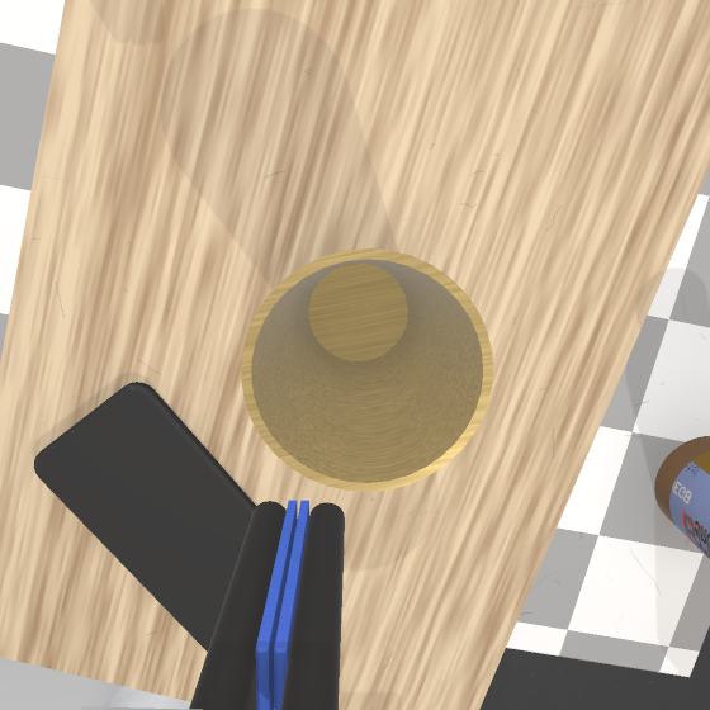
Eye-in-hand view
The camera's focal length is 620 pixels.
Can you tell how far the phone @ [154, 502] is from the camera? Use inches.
11.8in
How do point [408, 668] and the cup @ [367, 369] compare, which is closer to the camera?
The cup @ [367, 369]
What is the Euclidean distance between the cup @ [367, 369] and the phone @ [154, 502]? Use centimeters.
12.4cm
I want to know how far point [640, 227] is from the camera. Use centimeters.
28.1cm
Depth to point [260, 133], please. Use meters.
0.268m
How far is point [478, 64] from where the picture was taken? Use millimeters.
263mm
